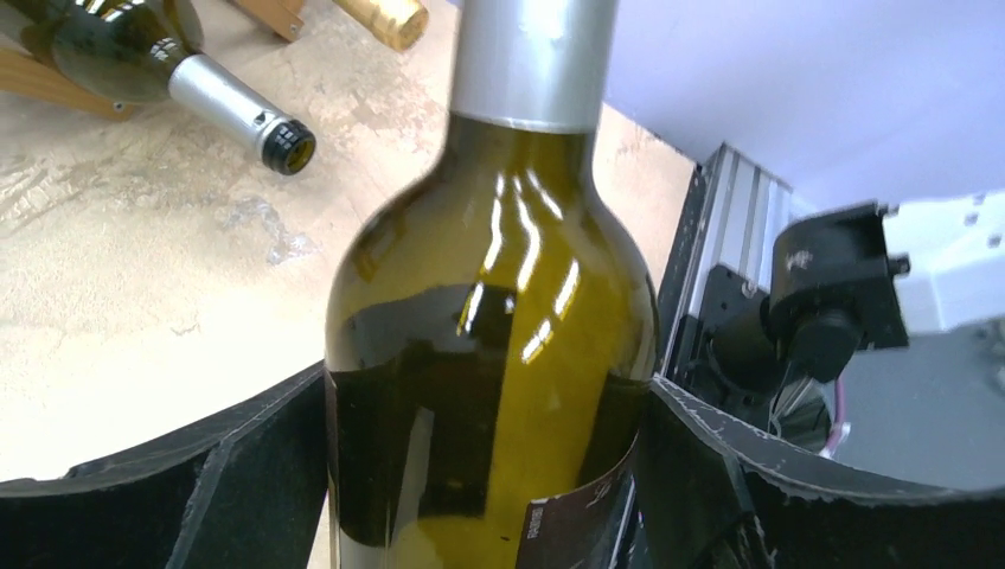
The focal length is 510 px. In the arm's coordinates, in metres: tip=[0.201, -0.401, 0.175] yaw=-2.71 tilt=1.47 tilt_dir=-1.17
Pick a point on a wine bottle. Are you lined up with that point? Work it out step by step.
Wine bottle: at (385, 23)
Where the gripper would land if it went straight down: (483, 371)
Error right in the image: about -0.054 m
Error up in the image: about 0.196 m
Image right, in the arm's axes = (cos(yaw), sin(yaw)) = (cos(-2.71), sin(-2.71)) = (-0.908, -0.418)
Image up, in the arm's axes = (-sin(yaw), cos(yaw)) = (0.418, -0.908)
Move = error right * image right + error up * image up = -0.054 * (-0.908, -0.418) + 0.196 * (0.418, -0.908) = (0.131, -0.155) m
Target = tip + move = (0.201, -0.401) + (0.131, -0.155) = (0.332, -0.556) m
Distance to move = sqrt(0.131^2 + (-0.155)^2) = 0.203 m
Lined up (within 0.02 m)? 0.203 >= 0.02, so no
